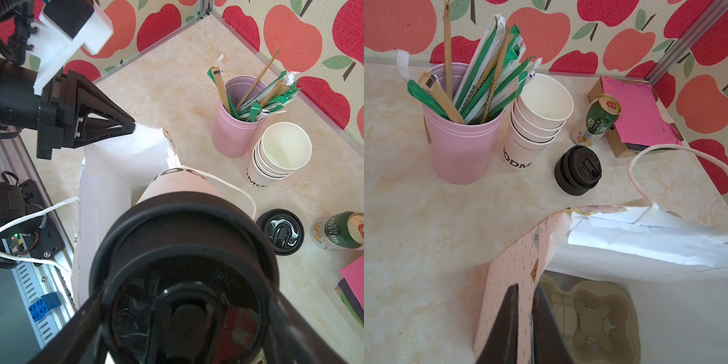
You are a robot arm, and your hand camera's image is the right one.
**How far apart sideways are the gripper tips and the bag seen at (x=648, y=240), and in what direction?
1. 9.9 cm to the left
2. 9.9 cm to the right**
2

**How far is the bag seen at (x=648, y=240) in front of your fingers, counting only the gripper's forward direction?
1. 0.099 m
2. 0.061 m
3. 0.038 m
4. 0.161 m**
2

